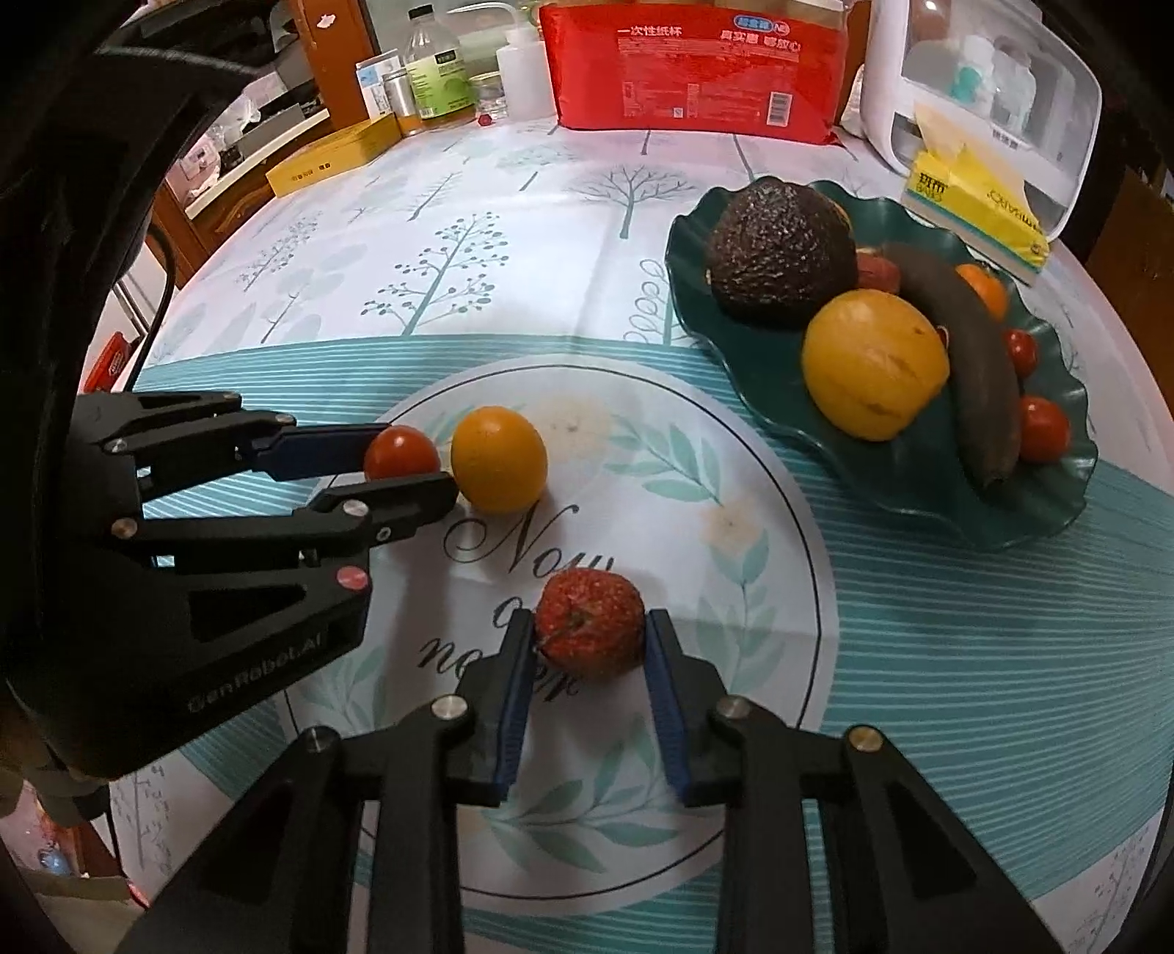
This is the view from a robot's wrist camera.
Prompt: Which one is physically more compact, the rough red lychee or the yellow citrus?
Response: The rough red lychee.

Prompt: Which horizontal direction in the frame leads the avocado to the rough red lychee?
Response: Left.

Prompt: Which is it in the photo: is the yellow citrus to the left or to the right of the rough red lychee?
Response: Right.

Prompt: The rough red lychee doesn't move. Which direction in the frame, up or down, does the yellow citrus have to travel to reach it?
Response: Down.

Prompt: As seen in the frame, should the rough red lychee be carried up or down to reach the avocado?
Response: Up.

